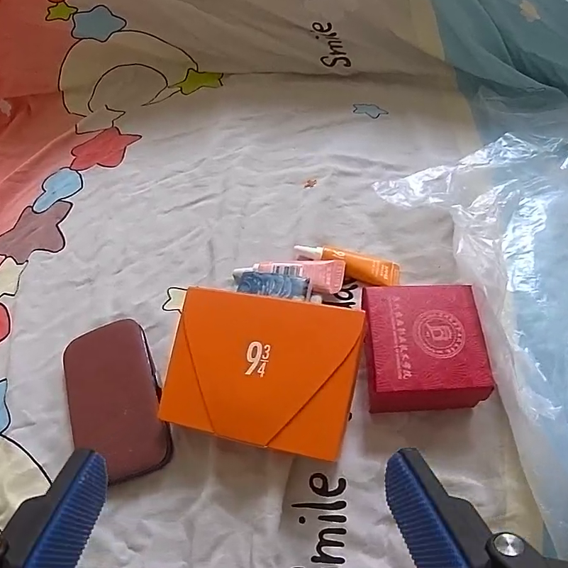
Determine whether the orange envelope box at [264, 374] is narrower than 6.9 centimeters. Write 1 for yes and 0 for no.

0

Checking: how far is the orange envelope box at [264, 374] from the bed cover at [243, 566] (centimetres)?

Around 10.4 centimeters.

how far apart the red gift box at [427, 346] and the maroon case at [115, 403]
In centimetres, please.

About 18.4 centimeters, straight-line.

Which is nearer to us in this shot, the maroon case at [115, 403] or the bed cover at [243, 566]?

The bed cover, by the look of it.

